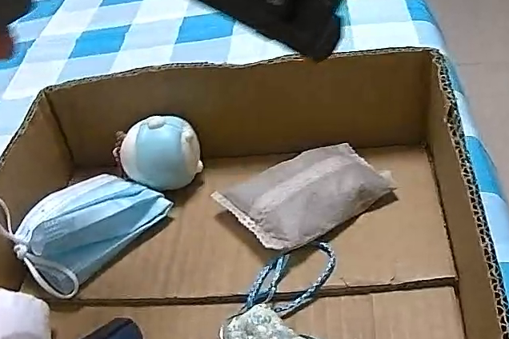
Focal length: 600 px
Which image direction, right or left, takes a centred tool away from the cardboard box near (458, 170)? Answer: Left
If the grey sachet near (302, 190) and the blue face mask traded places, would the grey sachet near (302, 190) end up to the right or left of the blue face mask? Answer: Left
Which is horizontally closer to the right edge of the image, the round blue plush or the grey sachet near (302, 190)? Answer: The grey sachet
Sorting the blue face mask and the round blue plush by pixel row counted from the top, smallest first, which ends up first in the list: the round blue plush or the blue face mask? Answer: The round blue plush
